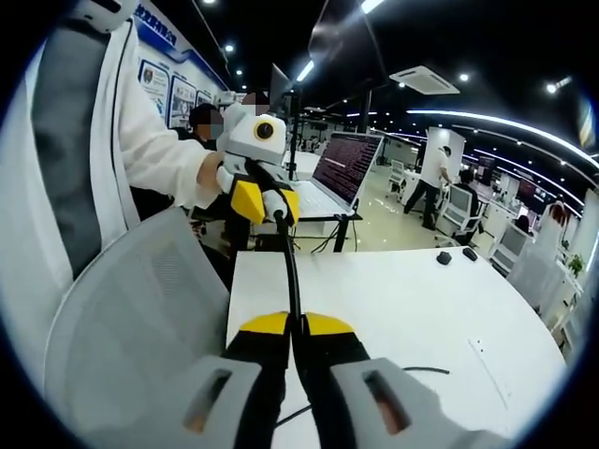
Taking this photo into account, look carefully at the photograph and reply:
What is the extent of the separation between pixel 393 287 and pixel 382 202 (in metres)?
3.87

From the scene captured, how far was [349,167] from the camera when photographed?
1.957ft

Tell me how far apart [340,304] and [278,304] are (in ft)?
0.48

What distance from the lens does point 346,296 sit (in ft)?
1.54

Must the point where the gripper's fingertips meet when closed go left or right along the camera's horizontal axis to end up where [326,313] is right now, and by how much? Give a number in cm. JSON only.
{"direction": "right", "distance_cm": 5.6}

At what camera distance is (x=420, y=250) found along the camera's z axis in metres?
0.73

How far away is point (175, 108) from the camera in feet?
6.17

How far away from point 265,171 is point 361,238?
7.887 feet

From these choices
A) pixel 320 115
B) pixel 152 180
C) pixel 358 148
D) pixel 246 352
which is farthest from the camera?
pixel 320 115

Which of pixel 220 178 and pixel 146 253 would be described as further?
pixel 146 253

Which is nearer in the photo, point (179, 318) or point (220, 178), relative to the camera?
point (220, 178)

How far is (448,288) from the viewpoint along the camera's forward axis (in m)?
0.50

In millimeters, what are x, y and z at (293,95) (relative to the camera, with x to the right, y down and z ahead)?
(-51, -1080, 1376)

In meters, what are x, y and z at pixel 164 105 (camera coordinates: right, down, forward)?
(-1.626, -1.458, 1.614)

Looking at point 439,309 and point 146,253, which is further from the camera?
point 439,309

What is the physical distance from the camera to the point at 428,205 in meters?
3.02

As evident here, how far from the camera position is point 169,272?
0.27m

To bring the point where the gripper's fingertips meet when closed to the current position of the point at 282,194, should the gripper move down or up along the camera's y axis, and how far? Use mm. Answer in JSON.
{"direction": "up", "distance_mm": 92}

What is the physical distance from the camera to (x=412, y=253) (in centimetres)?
69.3

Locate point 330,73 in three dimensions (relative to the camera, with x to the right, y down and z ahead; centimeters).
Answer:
(10.7, -52.7, 52.3)

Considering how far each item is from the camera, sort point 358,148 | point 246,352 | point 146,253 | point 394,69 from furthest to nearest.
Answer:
point 394,69
point 358,148
point 146,253
point 246,352

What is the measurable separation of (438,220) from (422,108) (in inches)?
120.88

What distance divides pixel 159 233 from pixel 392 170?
484.7 centimetres

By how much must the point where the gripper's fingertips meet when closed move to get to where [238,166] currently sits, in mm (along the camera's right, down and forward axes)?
(-70, -127, 74)

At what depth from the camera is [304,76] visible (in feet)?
10.78

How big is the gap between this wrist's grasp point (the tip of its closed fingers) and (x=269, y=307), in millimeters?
317

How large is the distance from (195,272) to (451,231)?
3.53m
